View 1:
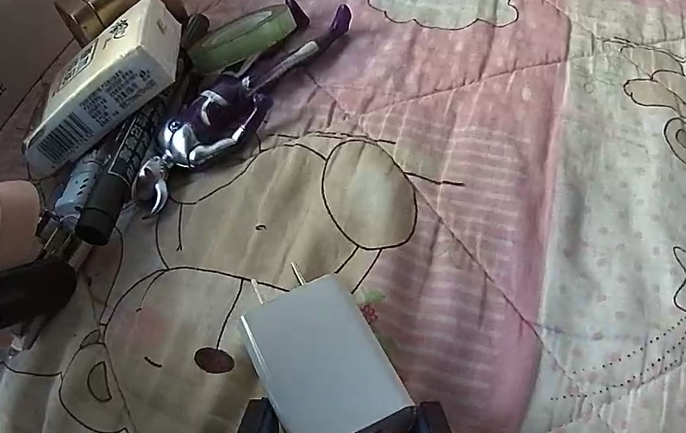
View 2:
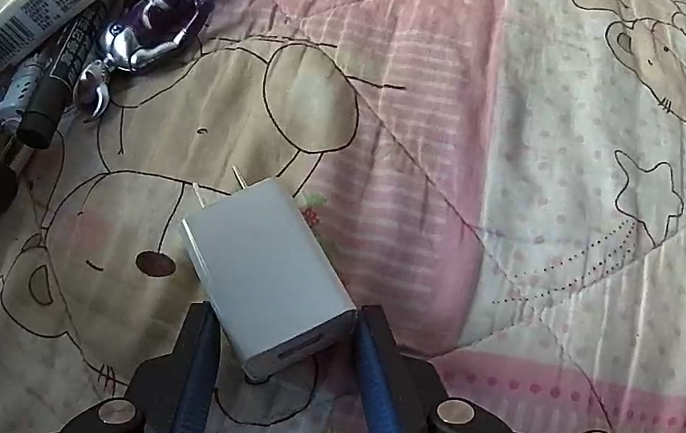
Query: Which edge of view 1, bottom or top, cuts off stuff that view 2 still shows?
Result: bottom
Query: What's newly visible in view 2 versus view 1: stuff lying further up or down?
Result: down
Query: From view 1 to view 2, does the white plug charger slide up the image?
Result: yes
